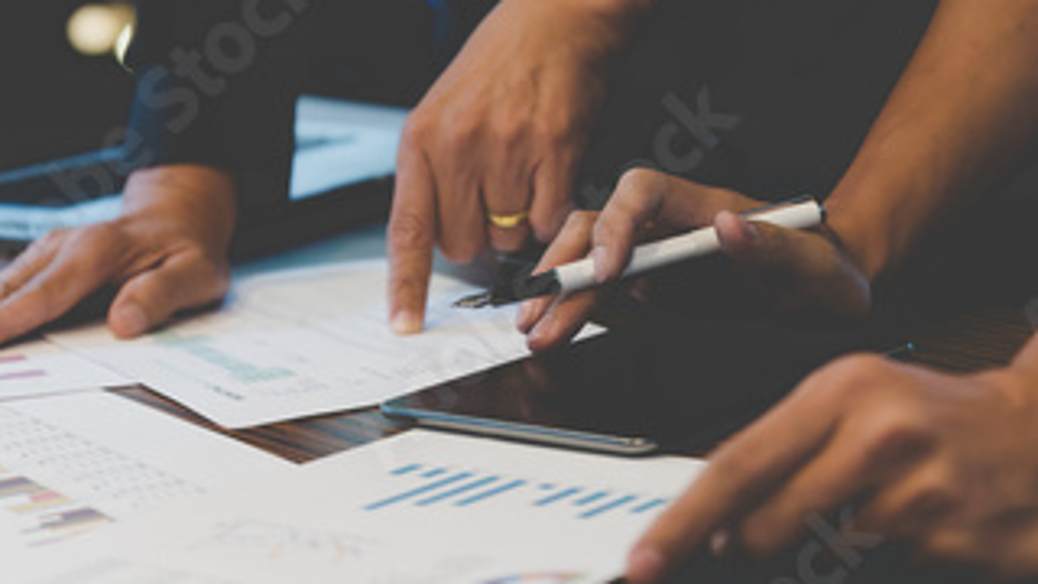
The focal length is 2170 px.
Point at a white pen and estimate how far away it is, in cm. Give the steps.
Position in the image: (643, 257)
Endpoints: (455, 303), (822, 209)
Span in the image = sqrt((822 - 455)**2 + (303 - 209)**2) = 379 px
Actual span ~ 13.9 cm
Depth = focal length * actual span / span in the image = 2170 * 13.9 / 379 = 79.6 cm
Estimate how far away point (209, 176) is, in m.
1.025
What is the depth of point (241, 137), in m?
1.045
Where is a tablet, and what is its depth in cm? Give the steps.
Position in the image: (637, 387)
Endpoints: (384, 413), (903, 348)
Span in the image = sqrt((903 - 384)**2 + (413 - 348)**2) = 523 px
Actual span ~ 17.8 cm
Depth = focal length * actual span / span in the image = 2170 * 17.8 / 523 = 73.9 cm
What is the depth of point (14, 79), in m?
1.155
